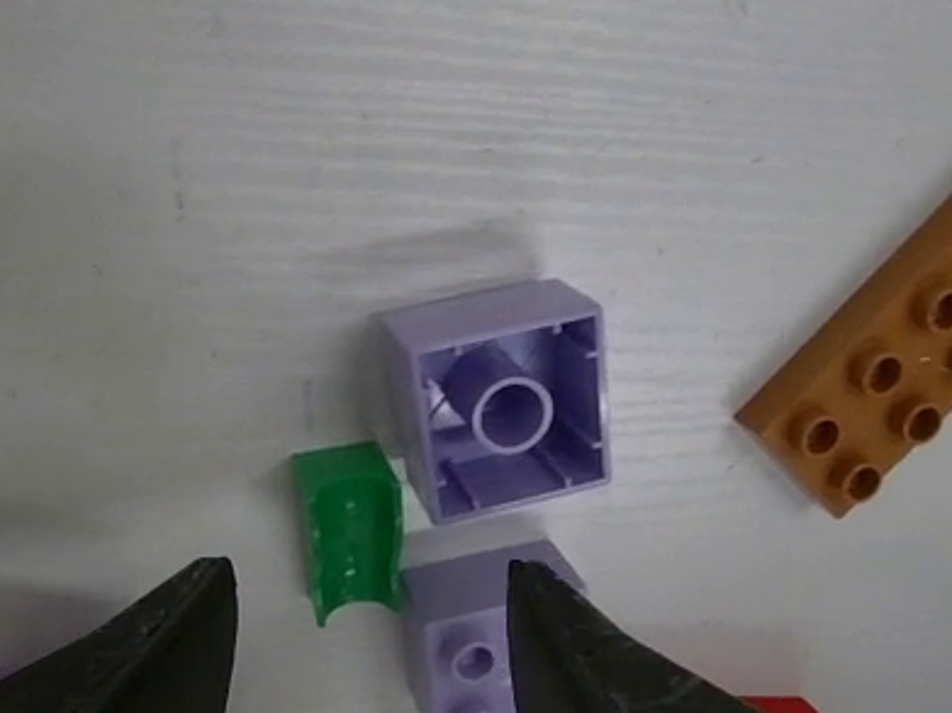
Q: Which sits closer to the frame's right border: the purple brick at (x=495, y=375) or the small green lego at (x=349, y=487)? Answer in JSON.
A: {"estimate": "the purple brick"}
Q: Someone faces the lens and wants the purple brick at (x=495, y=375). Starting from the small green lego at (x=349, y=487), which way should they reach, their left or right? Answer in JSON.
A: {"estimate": "left"}
